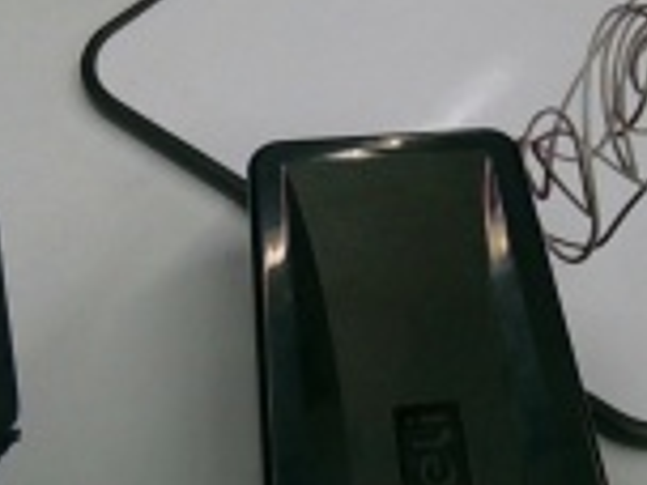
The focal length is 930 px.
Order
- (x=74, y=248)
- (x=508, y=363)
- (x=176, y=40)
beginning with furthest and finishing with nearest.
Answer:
(x=176, y=40) > (x=74, y=248) > (x=508, y=363)

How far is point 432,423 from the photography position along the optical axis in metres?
0.14

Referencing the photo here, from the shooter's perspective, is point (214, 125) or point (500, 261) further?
point (214, 125)

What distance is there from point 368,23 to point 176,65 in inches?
1.95

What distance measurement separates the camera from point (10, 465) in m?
0.17

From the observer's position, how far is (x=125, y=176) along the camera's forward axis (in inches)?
8.03

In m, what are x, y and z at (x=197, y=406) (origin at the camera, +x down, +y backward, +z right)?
(0.030, -0.174, -0.023)

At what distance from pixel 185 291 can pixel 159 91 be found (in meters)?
0.06

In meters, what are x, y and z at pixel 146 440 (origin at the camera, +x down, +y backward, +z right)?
(0.035, -0.170, -0.031)

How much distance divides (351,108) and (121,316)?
0.07m

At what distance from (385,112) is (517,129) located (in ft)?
0.10

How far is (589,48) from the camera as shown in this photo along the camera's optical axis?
0.752ft

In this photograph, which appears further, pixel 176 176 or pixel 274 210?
pixel 176 176

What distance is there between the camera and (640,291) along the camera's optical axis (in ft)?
0.61

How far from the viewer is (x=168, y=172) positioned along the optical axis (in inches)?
8.06

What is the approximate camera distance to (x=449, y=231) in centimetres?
15.9

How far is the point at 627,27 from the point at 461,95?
0.174 feet

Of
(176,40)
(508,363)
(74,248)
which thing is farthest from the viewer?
(176,40)

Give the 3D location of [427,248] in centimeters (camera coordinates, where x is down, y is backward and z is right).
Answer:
(0.1, -15.7, 1.8)

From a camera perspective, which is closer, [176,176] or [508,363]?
[508,363]

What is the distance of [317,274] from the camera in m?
0.15

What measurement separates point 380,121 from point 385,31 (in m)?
0.03

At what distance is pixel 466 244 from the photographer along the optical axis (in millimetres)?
158
